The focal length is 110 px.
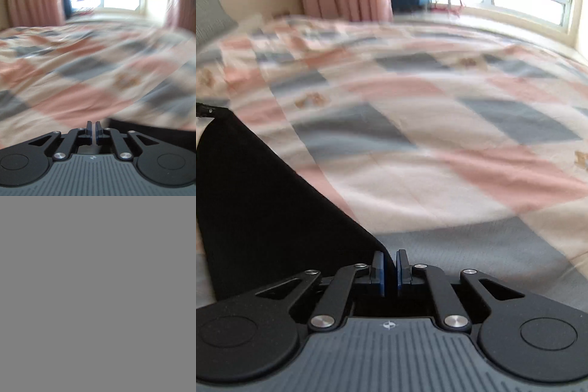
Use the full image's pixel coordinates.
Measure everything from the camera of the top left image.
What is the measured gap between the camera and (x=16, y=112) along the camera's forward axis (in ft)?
0.633

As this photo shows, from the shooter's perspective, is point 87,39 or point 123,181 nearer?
point 123,181

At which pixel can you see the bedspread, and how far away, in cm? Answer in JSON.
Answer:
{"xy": [80, 72], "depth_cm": 27.3}

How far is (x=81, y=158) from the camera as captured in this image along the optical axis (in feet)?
0.190

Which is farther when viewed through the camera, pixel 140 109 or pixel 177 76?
pixel 177 76

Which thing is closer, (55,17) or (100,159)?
(100,159)

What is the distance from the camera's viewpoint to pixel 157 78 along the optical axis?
0.258 m

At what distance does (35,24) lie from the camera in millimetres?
1022

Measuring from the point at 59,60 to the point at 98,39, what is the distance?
0.612 ft

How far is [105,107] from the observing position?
0.205 meters

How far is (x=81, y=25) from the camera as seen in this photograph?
557 mm

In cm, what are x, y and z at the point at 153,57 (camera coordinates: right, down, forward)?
(18.8, -13.3, 32.2)

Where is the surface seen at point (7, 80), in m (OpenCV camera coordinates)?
(-0.278, -0.051, 0.257)

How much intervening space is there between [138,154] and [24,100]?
0.248 m

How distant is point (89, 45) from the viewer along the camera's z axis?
366 millimetres

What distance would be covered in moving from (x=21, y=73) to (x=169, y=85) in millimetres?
418

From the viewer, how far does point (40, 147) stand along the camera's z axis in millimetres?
63

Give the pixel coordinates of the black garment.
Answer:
(163,138)

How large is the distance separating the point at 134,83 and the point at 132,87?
14mm
